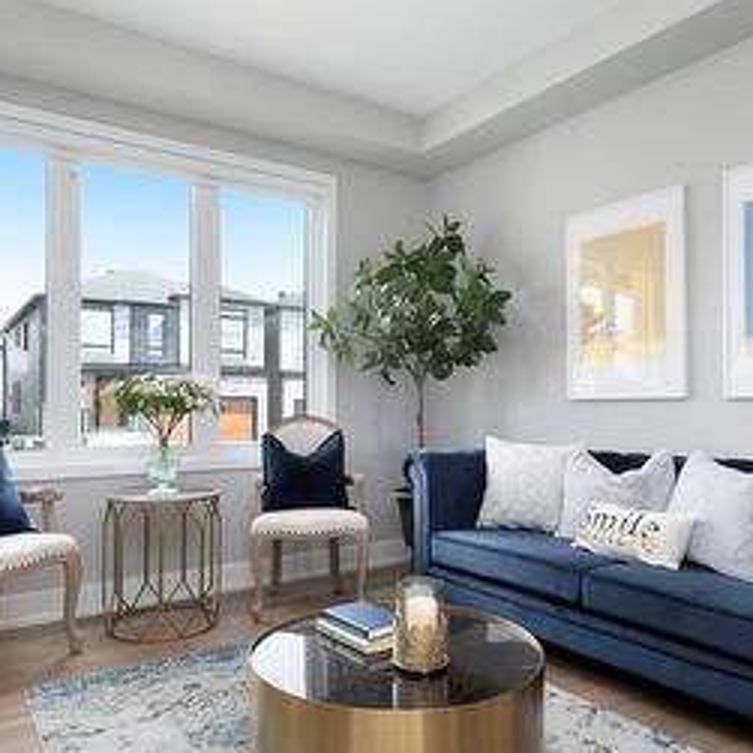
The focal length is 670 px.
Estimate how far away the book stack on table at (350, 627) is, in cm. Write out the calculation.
Endpoints: (321, 609), (394, 645)
True size ≈ 23.1 cm
Size in the image = √((394 − 321)² + (645 − 609)²) = 81 px
Depth = focal length × true size / size in the image = 670 × 23.1 / 81 = 191.1 cm
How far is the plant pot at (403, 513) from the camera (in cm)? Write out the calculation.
Endpoints: (399, 487), (410, 549)
True size ≈ 35.2 cm
Size in the image = √((410 − 399)² + (549 − 487)²) = 63 px
Depth = focal length × true size / size in the image = 670 × 35.2 / 63 = 374.3 cm
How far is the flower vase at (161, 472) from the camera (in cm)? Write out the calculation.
Endpoints: (164, 445), (161, 494)
True size ≈ 24.7 cm
Size in the image = √((164 − 161)² + (494 − 445)²) = 49 px
Depth = focal length × true size / size in the image = 670 × 24.7 / 49 = 337.7 cm
